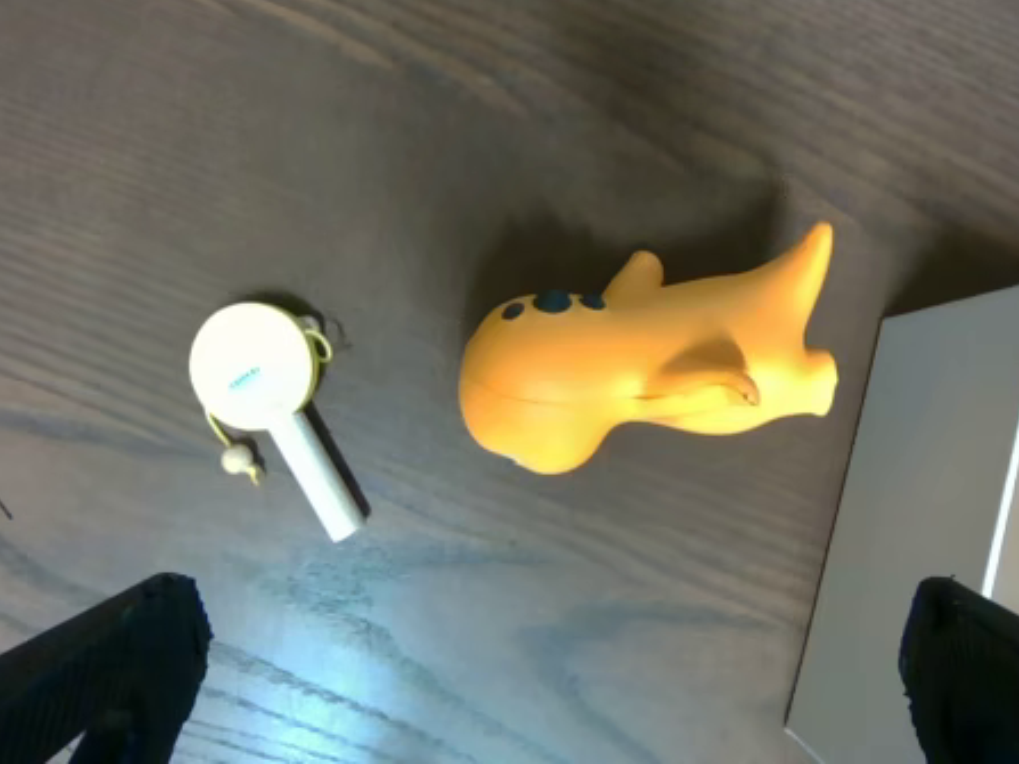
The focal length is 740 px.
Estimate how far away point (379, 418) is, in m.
0.309
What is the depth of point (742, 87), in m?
0.339
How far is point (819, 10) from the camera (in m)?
0.347
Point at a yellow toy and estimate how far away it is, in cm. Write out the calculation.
Pixel: (682, 354)
Edge pixels: (458, 393), (807, 316)
Size in the image = sqrt((807 - 458)^2 + (393 - 316)^2) = 357 px
Actual size: about 13.1 cm
Distance from the camera = focal length * actual size / size in the image = 740 * 13.1 / 357 = 27.2 cm
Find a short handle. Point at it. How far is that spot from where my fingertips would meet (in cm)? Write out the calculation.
Where the fingertips would meet: at (536, 616), depth: about 9.5 cm
Short handle: at (292, 432), depth: about 29.2 cm
Ahead = object depth - fingertip depth = 29.2 - 9.5 = 19.7 cm
Right of the fingertips: about -9.8 cm
Down from the fingertips: about -0.3 cm
Straight-line distance = sqrt(ahead^2 + right^2 + down^2) = sqrt(19.7^2 + (-9.8)^2 + (-0.3)^2) = 22.0 cm
